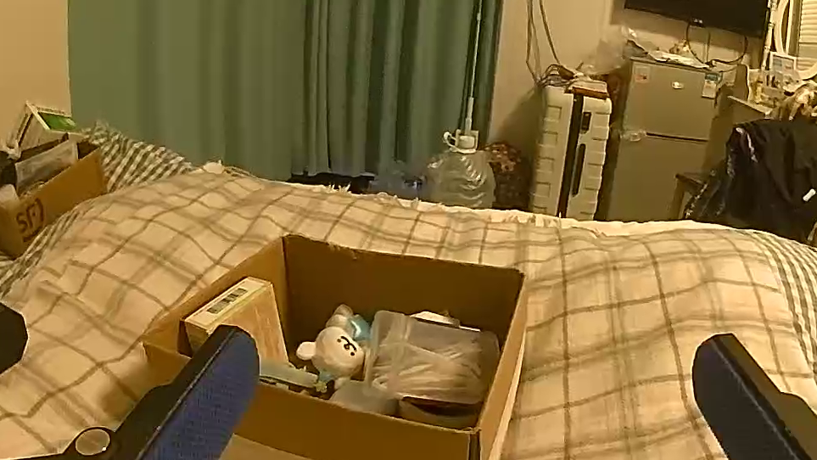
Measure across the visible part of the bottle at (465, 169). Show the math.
Physical span: about 24.6 cm
Opposite edges: (426, 169), (490, 169)
Span in the image = 490 - 426 = 64 px
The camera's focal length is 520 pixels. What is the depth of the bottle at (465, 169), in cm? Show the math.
Depth = focal length * physical span / span in the image = 520 * 24.6 / 64 = 199.9 cm
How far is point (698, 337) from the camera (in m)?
0.40
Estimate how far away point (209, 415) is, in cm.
8.4
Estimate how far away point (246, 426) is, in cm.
25.7
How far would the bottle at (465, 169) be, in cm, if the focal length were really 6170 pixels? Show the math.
Depth = focal length * physical span / span in the image = 6170 * 24.6 / 64 = 2371.6 cm
